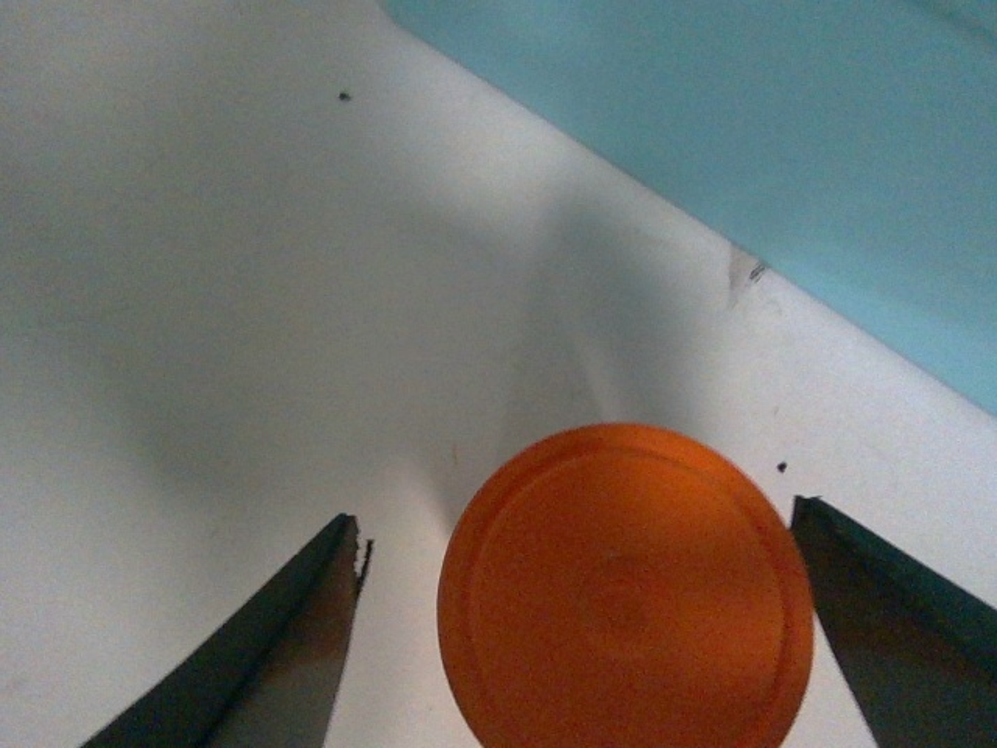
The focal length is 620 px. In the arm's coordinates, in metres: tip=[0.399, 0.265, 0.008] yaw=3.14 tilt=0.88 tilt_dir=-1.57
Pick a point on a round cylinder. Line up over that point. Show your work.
Round cylinder: at (627, 592)
Where the gripper would land: (547, 520)
Gap right in the picture ~ 0.009 m
Gap up in the picture ~ -0.011 m
Picture right, in the arm's axes = (cos(yaw), sin(yaw)) = (cos(3.14), sin(3.14)) = (-1.000, 0.002)
Picture up, in the arm's axes = (-sin(yaw), cos(yaw)) = (-0.002, -1.000)
Move = gap right * picture right + gap up * picture up = 0.009 * (-1.000, 0.002) + (-0.011) * (-0.002, -1.000) = (-0.009, 0.011) m
Goal = tip + move = (0.399, 0.265) + (-0.009, 0.011) = (0.390, 0.276) m
Distance to move = sqrt((-0.009)**2 + 0.011**2) = 0.014 m
Lined up to begin with (within 0.02 m)? 0.014 < 0.02, so yes
